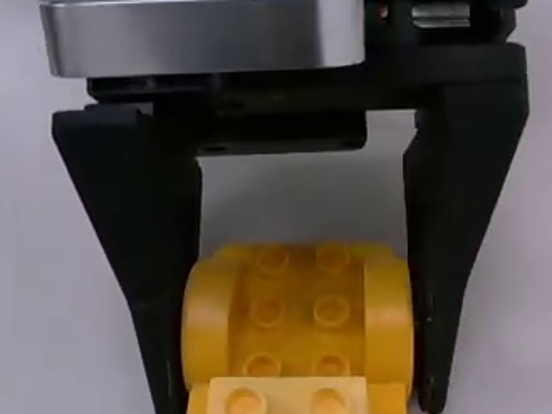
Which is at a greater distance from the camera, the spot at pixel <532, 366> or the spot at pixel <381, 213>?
spot at pixel <381, 213>
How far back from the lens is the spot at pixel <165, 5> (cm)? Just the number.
8.4
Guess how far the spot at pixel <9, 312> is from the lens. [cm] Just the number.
20.3
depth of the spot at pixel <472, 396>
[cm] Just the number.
17.1
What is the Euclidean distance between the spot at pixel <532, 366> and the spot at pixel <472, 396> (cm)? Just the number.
2.0
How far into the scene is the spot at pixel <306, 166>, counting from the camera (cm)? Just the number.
23.1
